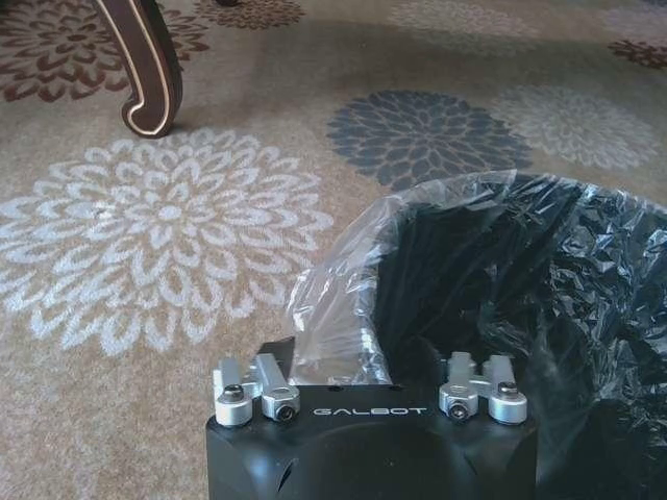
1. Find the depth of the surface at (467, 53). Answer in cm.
107 cm
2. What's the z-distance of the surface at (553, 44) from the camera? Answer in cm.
116 cm
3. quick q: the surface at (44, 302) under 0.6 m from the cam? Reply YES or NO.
YES
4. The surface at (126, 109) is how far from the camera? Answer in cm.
68 cm
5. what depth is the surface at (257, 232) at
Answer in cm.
57 cm
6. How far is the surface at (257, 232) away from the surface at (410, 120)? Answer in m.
0.42 m
